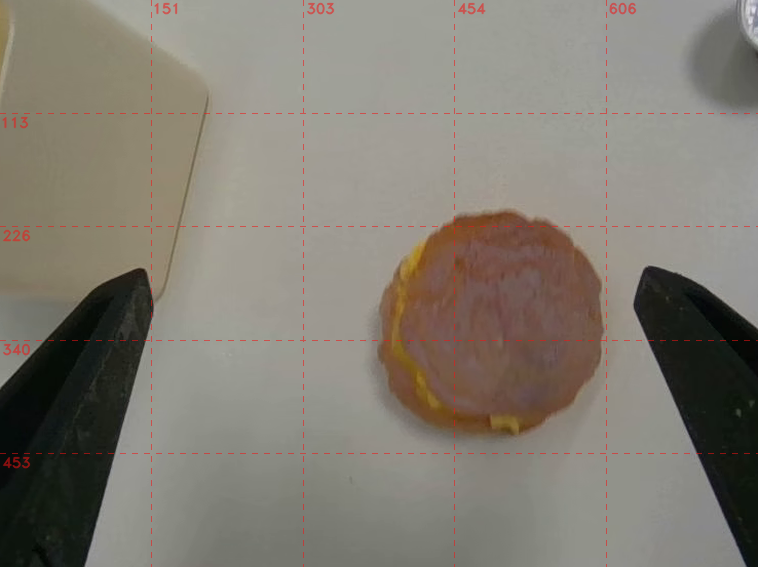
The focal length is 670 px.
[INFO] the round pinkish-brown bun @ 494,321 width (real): 7.2 cm
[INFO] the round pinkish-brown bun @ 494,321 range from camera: 19.8 cm
